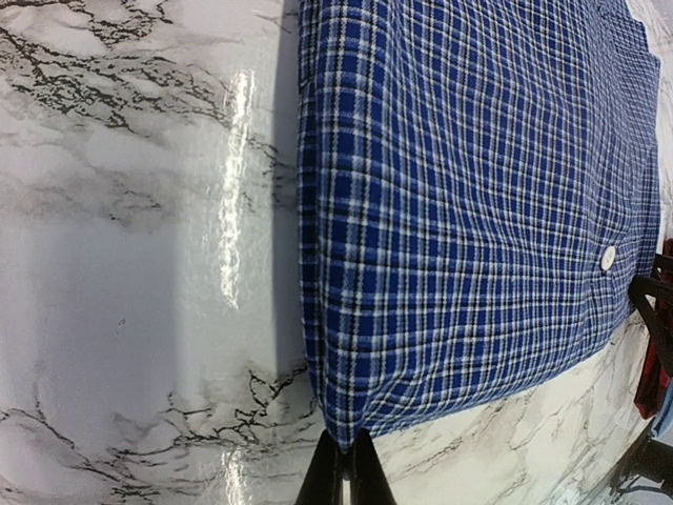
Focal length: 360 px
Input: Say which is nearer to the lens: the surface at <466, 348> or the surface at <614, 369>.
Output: The surface at <466, 348>
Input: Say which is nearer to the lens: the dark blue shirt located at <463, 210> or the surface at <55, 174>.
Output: The surface at <55, 174>
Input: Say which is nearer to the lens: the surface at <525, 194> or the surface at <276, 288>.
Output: The surface at <276, 288>
